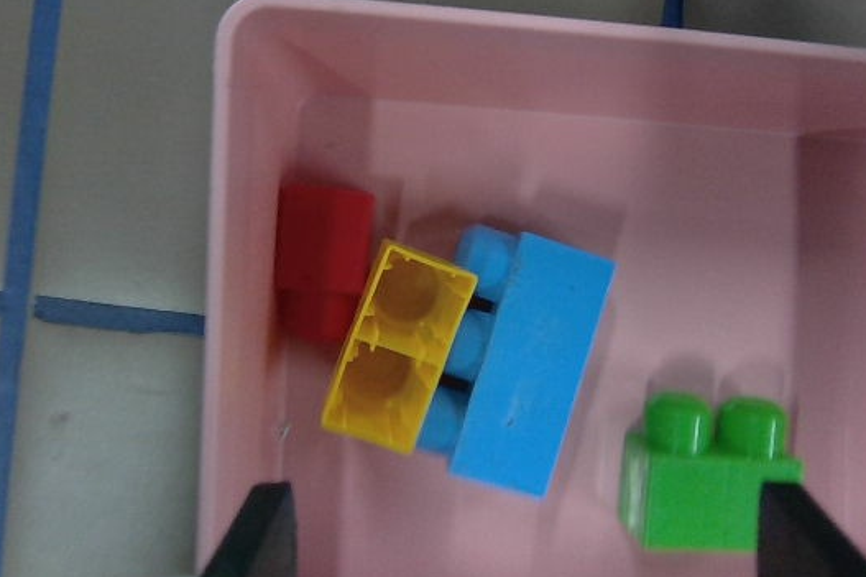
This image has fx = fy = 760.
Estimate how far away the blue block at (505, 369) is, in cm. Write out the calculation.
Physical size ~ 9.6 cm
Edges: (475, 479), (542, 239)
Size in pixels = sqrt((542 - 475)**2 + (479 - 239)**2) = 249 px
Depth = focal length * physical size / size in pixels = 760 * 9.6 / 249 = 29.3 cm
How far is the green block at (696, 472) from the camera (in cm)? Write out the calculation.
Physical size ~ 7.4 cm
Edges: (624, 468), (801, 480)
Size in pixels = sqrt((801 - 624)**2 + (480 - 468)**2) = 177 px
Depth = focal length * physical size / size in pixels = 760 * 7.4 / 177 = 31.8 cm
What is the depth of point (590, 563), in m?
0.346
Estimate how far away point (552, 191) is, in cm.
34.1
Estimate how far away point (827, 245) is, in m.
0.358
